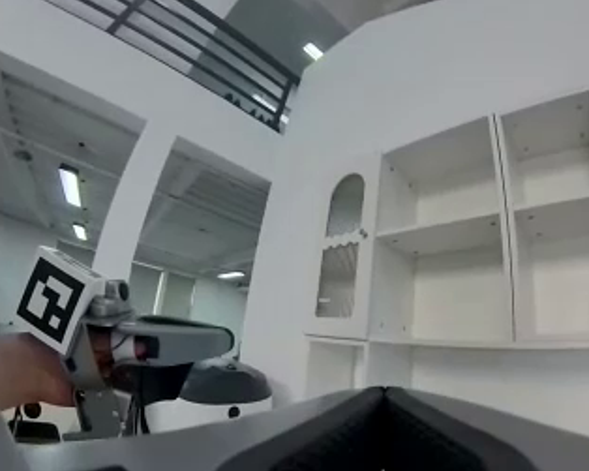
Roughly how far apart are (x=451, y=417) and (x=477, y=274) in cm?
86.5

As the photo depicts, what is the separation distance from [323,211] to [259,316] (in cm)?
96.3

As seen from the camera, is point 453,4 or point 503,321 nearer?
point 503,321

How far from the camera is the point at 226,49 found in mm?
2420

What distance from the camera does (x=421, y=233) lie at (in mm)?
775

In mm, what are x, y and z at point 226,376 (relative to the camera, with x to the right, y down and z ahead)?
(-301, 557, 1121)

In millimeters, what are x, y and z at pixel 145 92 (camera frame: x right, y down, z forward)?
(-1033, -927, 1832)

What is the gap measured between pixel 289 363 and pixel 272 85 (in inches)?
102.29

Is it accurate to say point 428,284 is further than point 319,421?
Yes

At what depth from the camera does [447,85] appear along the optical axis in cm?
112.2

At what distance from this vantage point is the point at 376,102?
153.7cm

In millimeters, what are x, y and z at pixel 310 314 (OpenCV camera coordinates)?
(48, 274, 985)

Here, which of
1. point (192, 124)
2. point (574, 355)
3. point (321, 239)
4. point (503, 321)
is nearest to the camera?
point (574, 355)

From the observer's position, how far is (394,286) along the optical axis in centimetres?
87.3

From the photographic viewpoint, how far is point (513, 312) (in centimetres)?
46.1

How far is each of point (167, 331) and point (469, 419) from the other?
0.24 metres

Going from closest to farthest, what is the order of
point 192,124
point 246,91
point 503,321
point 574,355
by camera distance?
point 574,355
point 503,321
point 192,124
point 246,91

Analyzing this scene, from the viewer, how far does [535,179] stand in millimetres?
683

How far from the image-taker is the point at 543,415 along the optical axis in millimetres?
465

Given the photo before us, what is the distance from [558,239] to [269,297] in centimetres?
153.4

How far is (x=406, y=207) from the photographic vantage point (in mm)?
1003

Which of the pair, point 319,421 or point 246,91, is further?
point 246,91

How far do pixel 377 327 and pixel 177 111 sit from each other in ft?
6.32
